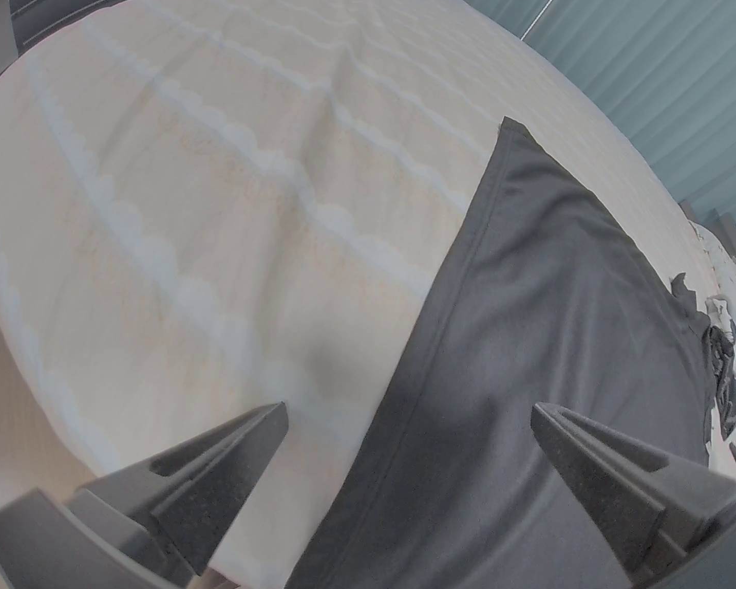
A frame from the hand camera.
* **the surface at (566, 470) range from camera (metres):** 0.060
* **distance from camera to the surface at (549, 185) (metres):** 0.205
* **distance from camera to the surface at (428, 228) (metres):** 0.153
